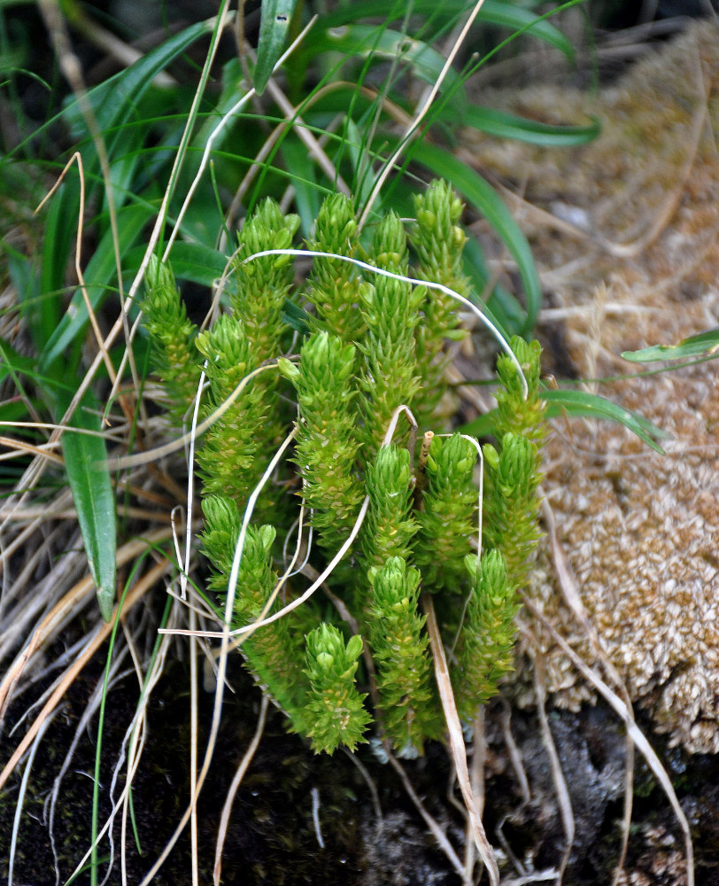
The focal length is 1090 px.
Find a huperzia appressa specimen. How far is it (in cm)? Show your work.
Location: (359, 475)
Endpoints: (323, 205), (412, 754)
Size in pixels = sqrt((412 - 323)**2 + (754 - 205)**2) = 556 px
Actual size ~ 9.1 cm
Depth = focal length * actual size / size in pixels = 1090 * 9.1 / 556 = 17.8 cm
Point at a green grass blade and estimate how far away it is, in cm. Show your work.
Location: (91, 496)
Endpoints: (68, 399), (109, 620)
Size in pixels = sqrt((109 - 68)**2 + (620 - 399)**2) = 225 px
Actual size ~ 4.1 cm
Depth = focal length * actual size / size in pixels = 1090 * 4.1 / 225 = 19.9 cm
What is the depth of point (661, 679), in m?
0.19
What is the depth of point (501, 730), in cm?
19.8
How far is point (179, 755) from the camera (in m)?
0.20
